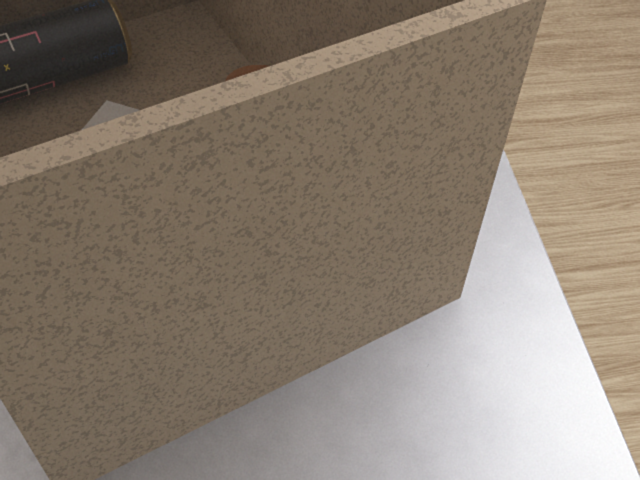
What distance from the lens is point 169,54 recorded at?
0.638 metres

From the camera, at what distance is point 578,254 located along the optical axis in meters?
1.320

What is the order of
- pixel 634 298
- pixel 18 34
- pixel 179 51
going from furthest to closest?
pixel 634 298 → pixel 179 51 → pixel 18 34

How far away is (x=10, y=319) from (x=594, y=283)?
113.8 centimetres

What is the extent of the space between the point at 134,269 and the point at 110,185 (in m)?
0.049

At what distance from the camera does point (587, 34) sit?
5.611 feet

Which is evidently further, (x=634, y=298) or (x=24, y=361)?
(x=634, y=298)

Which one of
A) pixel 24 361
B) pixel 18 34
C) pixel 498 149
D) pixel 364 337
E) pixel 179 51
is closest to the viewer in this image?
pixel 24 361

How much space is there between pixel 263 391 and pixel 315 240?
122 millimetres

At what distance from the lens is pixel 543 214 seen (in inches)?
54.14

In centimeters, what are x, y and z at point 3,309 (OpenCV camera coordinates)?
(-11.7, 2.6, 29.0)

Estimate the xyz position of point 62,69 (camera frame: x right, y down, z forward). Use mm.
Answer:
(-191, -126, 581)

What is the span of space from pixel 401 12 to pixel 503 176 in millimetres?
196

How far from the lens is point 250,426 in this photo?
1.436ft

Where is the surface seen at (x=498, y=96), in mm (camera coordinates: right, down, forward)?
(82, -66, 360)

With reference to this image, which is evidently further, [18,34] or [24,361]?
[18,34]

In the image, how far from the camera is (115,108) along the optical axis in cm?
58.6

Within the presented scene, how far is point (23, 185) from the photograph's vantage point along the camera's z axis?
254 millimetres

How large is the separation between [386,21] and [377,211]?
0.115 metres

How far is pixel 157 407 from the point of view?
397 millimetres

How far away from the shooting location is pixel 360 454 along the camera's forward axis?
0.429 metres

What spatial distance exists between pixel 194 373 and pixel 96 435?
56mm

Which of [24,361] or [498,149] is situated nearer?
[24,361]
